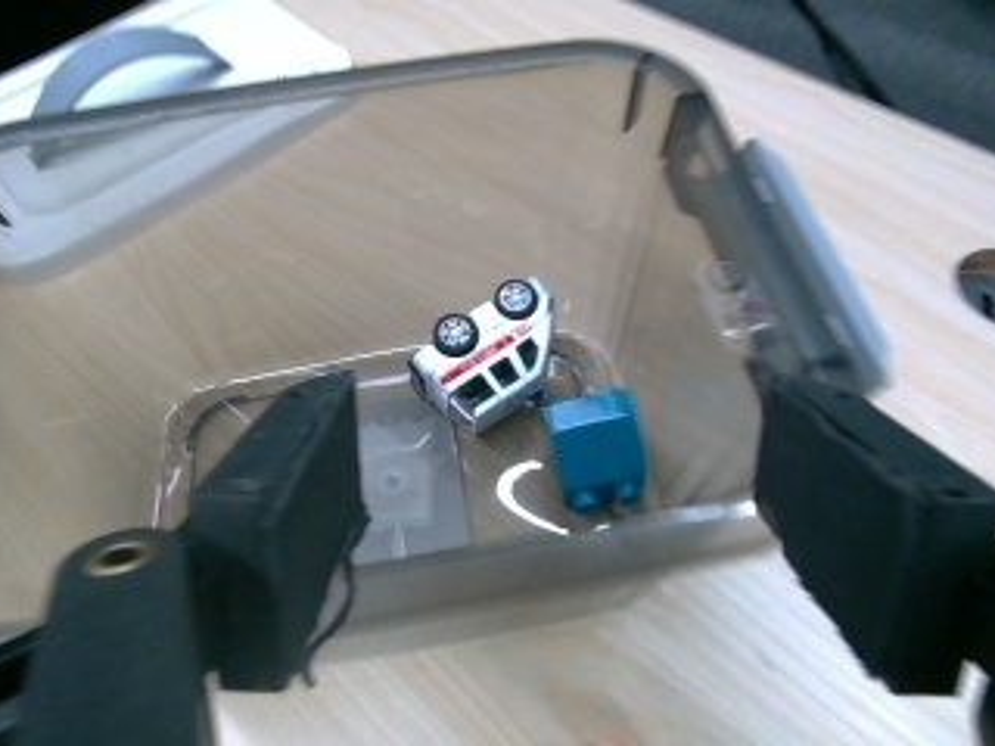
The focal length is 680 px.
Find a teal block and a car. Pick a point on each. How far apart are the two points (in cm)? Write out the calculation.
Teal block: at (595, 452), depth ≈ 24.6 cm
Car: at (489, 359), depth ≈ 25.3 cm
Offset in the image plane ≈ 5.1 cm
Depth offset = 25.3 − 24.6 = 0.7 cm
Total distance = √(offset in the image plane² + depth offset²) = √(5.1² + 0.7²) = 5.1 cm
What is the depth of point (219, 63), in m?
0.414
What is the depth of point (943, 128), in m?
1.275
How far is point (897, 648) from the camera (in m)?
0.071
